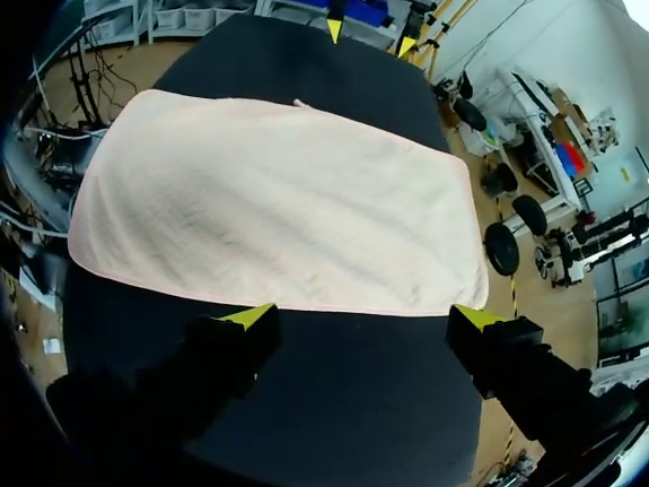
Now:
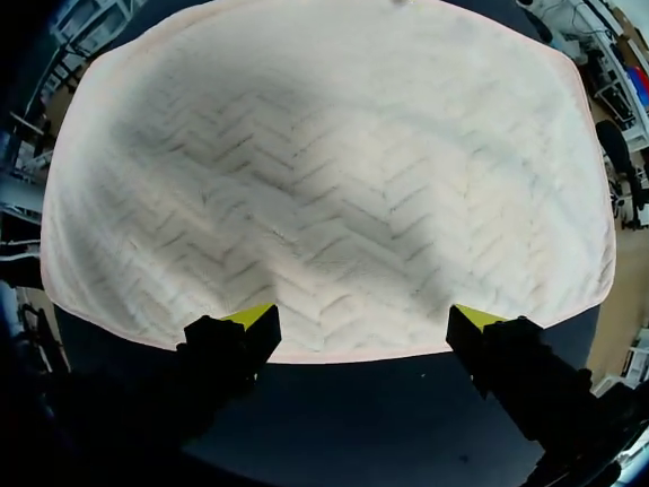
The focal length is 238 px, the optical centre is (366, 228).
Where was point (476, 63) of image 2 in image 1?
[391, 176]
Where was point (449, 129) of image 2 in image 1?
[368, 214]
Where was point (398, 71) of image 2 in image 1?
[349, 183]
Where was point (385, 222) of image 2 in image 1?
[337, 251]
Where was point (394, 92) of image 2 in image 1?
[345, 194]
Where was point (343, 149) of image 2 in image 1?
[321, 219]
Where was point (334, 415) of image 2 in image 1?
[308, 348]
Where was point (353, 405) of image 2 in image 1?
[319, 341]
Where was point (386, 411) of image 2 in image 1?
[336, 348]
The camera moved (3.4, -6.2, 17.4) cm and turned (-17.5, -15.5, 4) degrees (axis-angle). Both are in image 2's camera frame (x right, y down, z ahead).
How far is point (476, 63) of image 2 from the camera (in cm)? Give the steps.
Same point in image 1: (391, 176)
Lens distortion: too large to triangulate
Depth ≈ 15.6 cm
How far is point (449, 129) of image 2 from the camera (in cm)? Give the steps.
Same point in image 1: (368, 214)
Lens distortion: too large to triangulate
Depth ≈ 14.4 cm
